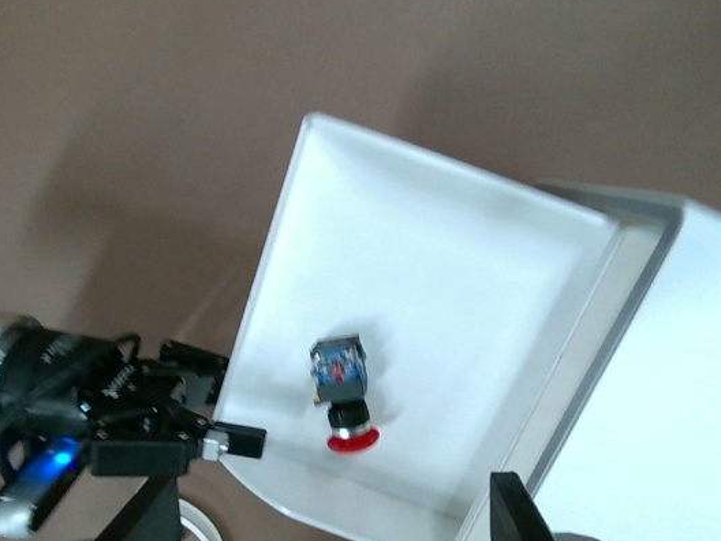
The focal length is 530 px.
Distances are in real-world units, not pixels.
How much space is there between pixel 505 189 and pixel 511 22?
0.795 feet

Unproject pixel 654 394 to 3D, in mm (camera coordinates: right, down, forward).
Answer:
(154, 65, 270)

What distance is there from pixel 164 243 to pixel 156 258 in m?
0.019

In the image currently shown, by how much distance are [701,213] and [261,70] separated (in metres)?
0.389

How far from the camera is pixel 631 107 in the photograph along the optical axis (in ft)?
1.548

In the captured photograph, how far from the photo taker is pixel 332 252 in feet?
1.275

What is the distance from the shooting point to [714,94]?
1.518ft

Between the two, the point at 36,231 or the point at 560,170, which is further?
the point at 36,231

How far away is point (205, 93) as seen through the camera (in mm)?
506

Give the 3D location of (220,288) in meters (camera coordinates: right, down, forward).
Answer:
(-0.143, 0.019, 0.543)

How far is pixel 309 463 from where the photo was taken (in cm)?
42.5

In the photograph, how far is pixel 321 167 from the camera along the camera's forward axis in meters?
0.376

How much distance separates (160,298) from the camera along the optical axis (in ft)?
1.810

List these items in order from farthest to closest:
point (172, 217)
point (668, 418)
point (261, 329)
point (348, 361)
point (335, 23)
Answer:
point (172, 217) → point (335, 23) → point (261, 329) → point (348, 361) → point (668, 418)

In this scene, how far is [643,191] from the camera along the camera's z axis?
19.13 inches

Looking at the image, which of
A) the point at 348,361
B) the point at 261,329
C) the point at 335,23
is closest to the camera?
the point at 348,361

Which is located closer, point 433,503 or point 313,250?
point 313,250

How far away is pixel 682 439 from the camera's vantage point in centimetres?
27.3

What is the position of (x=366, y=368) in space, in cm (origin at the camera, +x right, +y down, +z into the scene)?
(0.5, 7.5, 40.4)

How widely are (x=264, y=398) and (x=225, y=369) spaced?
0.046 meters

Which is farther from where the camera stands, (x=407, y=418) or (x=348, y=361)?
(x=407, y=418)

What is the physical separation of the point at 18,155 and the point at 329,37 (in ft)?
1.092

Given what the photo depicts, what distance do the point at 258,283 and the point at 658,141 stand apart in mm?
377
